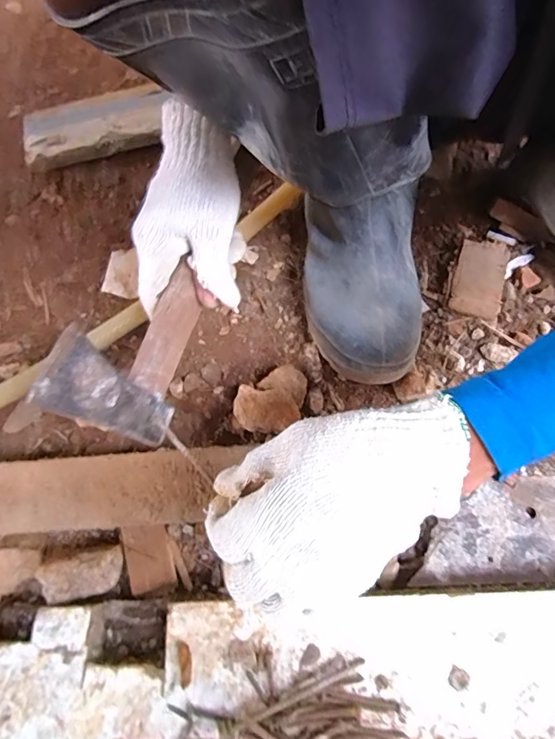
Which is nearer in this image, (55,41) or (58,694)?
(58,694)

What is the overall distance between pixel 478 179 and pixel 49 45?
1.925 ft

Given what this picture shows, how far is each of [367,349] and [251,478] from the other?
16.3cm

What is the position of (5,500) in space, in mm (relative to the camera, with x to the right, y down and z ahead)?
(-217, 105, 357)

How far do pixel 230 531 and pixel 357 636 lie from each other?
5.64 inches

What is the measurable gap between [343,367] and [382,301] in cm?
6.7

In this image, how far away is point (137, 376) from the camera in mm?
328

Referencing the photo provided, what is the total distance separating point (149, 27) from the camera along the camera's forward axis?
19.8 cm

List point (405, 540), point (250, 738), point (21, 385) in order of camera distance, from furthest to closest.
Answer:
point (21, 385) > point (250, 738) > point (405, 540)

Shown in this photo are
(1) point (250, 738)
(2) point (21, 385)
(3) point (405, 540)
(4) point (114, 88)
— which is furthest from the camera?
(4) point (114, 88)

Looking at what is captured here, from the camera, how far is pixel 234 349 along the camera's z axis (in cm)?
43.7

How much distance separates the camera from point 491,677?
297 mm

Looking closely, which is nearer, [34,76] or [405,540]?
[405,540]

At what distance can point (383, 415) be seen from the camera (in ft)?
0.84

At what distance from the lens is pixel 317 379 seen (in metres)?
0.42

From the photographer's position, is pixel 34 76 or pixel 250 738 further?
pixel 34 76

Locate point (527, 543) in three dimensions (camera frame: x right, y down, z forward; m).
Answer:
(0.202, 0.140, 0.360)

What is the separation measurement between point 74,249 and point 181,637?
39.5 cm

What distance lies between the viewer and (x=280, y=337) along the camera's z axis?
1.451 ft

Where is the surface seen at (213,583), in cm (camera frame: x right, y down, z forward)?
(-5.3, 17.8, 37.2)

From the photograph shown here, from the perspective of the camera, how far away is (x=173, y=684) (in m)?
0.30

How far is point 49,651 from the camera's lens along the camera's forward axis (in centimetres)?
31.6

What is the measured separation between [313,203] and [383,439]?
0.950ft
